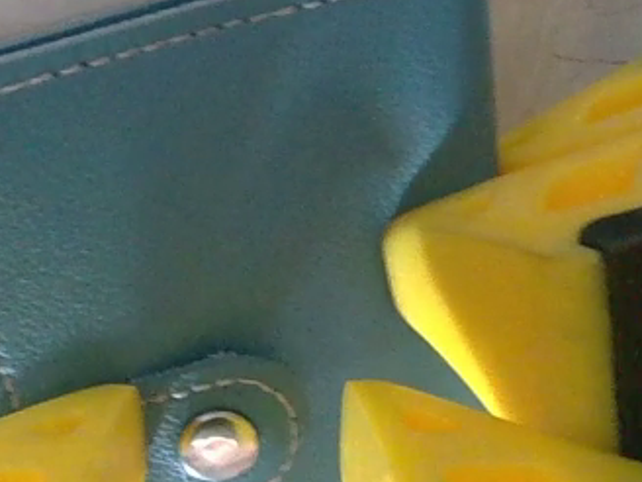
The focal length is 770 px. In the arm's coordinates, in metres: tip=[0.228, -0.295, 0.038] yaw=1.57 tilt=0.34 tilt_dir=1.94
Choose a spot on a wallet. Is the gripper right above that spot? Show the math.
Wallet: pixel (145, 196)
Where the gripper would land: (238, 420)
Gap right in the image ≈ -0.009 m
Gap up in the image ≈ 0.030 m
Image right, in the arm's axes = (cos(yaw), sin(yaw)) = (cos(1.57), sin(1.57)) = (0.001, 1.000)
Image up, in the arm's axes = (-sin(yaw), cos(yaw)) = (-1.000, 0.001)
Move = gap right × image right + gap up × image up = -0.009 × (0.001, 1.000) + 0.030 × (-1.000, 0.001) = (-0.030, -0.009) m
Goal = tip + move = (0.228, -0.295) + (-0.030, -0.009) = (0.198, -0.304) m
Length of the move = √((-0.030)² + (-0.009)²) = 0.031 m
Lined up (within 0.02 m)? 0.031 ≥ 0.02, so no
